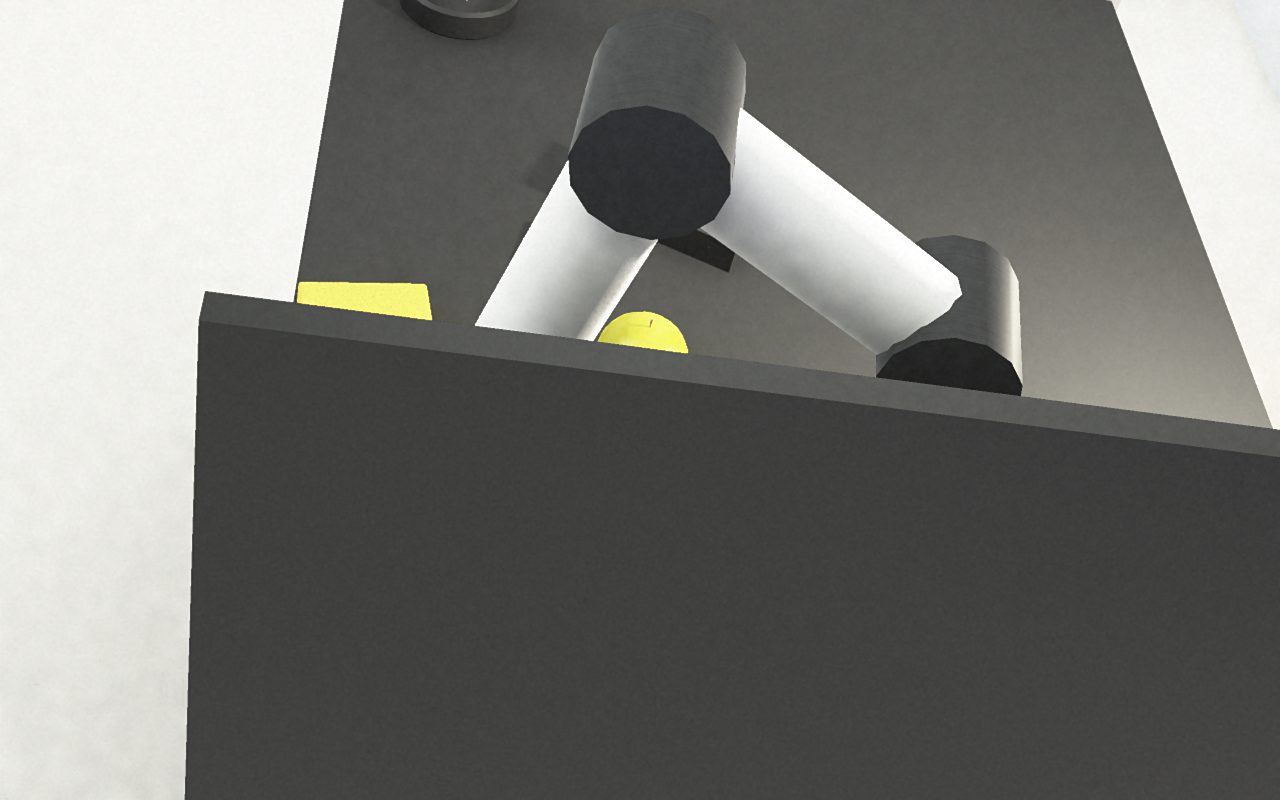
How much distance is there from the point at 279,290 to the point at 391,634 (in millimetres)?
1767

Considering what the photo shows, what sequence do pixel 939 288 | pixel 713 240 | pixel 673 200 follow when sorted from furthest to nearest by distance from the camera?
pixel 713 240, pixel 939 288, pixel 673 200

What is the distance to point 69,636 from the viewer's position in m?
2.167

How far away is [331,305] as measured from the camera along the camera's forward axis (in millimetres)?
1510

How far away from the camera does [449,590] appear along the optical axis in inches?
37.09

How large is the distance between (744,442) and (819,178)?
197mm

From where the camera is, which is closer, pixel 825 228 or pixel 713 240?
pixel 825 228

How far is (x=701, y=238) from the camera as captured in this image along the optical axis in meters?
1.678

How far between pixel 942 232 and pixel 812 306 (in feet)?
2.695

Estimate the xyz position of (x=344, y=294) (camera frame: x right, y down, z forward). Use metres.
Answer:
(-0.261, -0.093, 1.523)

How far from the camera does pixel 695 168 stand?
0.914 metres

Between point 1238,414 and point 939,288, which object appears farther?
point 1238,414

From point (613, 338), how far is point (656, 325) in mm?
39

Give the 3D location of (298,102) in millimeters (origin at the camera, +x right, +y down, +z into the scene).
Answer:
(-590, -514, 2983)

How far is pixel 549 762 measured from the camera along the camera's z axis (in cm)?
107.0

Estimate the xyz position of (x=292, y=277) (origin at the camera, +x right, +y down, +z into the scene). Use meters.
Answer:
(-0.540, -0.191, 2.686)

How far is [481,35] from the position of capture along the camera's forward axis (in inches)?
73.53

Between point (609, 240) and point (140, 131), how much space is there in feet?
6.791

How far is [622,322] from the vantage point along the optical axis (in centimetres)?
151.0

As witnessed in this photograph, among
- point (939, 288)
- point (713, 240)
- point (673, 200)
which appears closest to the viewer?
point (673, 200)

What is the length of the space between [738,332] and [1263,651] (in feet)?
2.360

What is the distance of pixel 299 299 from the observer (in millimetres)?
1512
